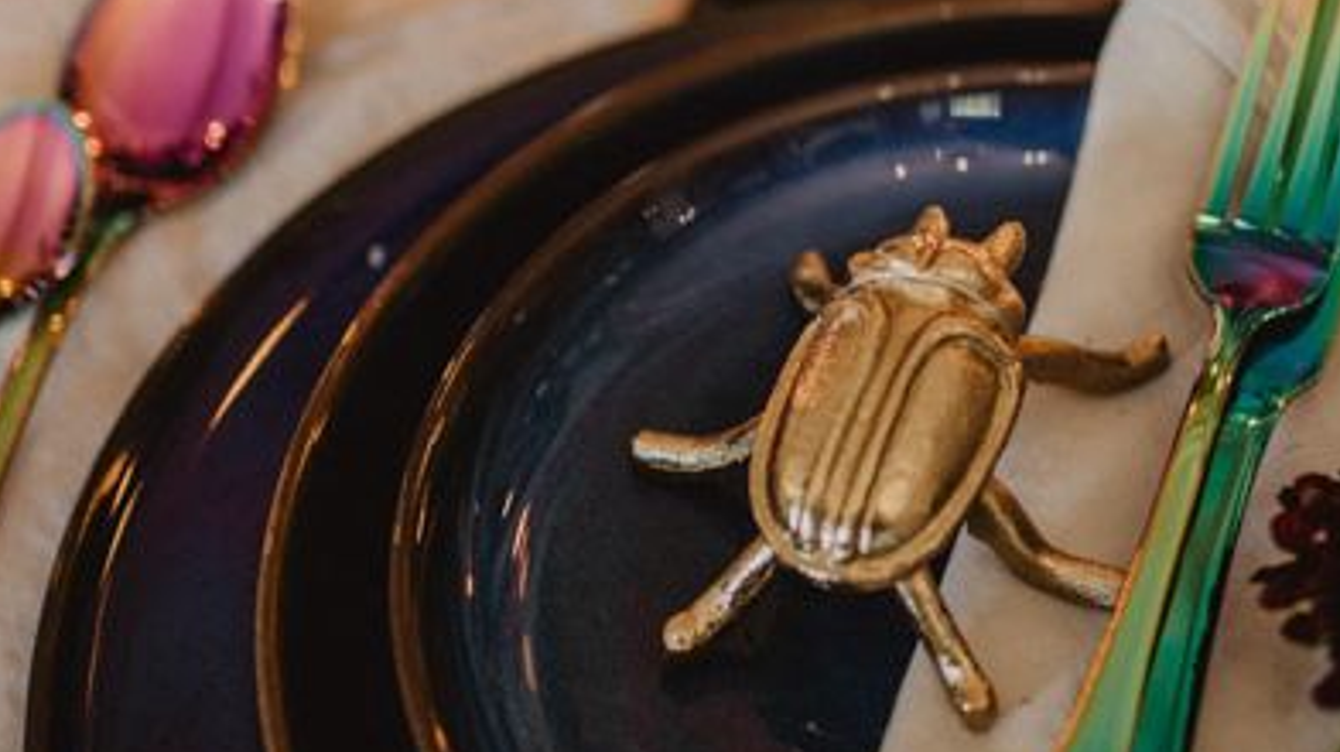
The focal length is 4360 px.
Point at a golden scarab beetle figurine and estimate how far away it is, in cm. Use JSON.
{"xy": [900, 439], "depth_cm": 62.7}
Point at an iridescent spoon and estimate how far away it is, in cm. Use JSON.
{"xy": [152, 155], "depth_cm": 75.3}
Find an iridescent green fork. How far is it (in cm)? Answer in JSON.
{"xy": [1167, 610], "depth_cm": 61.9}
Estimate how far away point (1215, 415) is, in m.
0.650
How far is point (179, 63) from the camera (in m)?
0.767
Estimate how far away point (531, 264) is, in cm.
68.0
